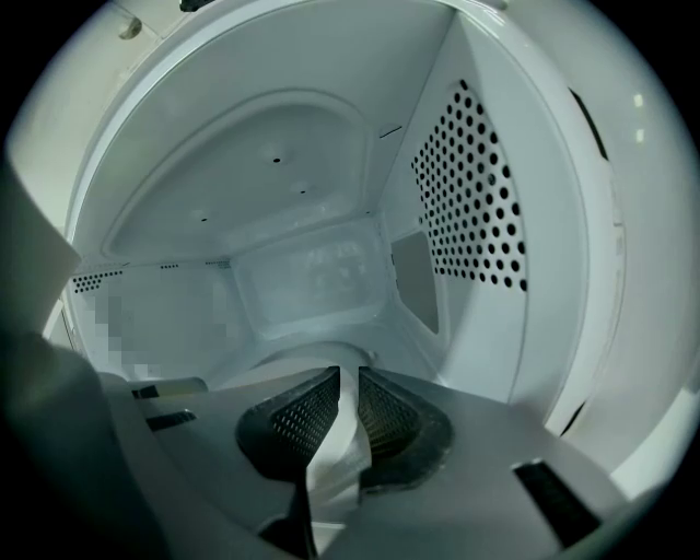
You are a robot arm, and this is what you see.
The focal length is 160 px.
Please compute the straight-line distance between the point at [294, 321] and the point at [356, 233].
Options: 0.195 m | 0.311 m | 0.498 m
0.195 m
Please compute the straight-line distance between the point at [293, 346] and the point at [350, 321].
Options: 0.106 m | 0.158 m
0.106 m
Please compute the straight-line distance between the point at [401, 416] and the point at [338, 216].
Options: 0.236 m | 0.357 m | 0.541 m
0.236 m
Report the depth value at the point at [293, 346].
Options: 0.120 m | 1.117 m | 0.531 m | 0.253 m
0.253 m
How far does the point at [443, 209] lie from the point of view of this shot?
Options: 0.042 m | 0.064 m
0.064 m
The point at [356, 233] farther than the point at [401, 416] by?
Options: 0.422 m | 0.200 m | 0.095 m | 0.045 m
0.200 m
